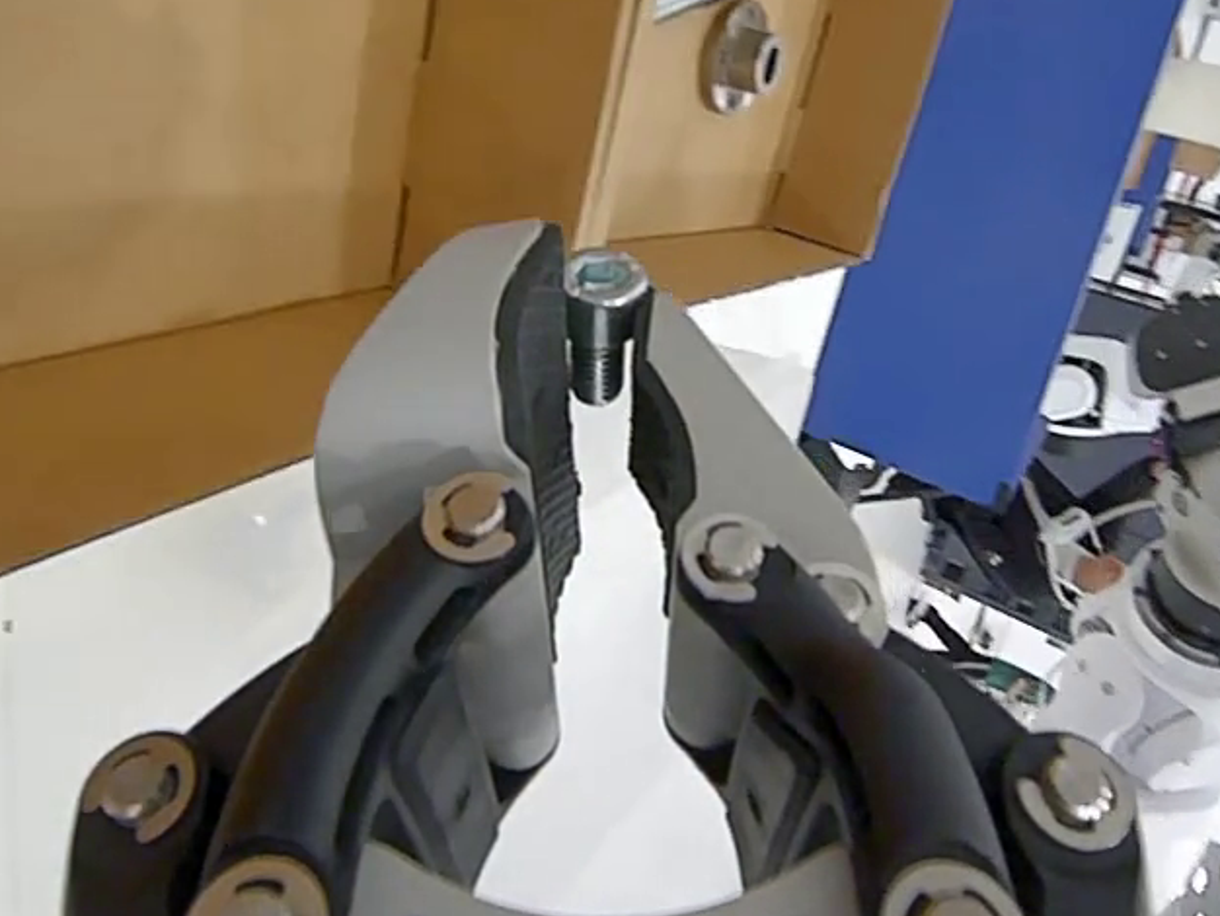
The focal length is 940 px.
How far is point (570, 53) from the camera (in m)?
0.254
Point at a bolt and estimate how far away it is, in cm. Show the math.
Pixel: (603, 279)
Endpoints: (605, 251), (616, 396)
Apparent span = √((616 - 605)² + (396 - 251)²) = 145 px
Real span ≈ 2.1 cm
Depth = focal length × real span / apparent span = 940 × 2.1 / 145 = 13.6 cm
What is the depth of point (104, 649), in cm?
25.0
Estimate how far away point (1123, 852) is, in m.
0.068
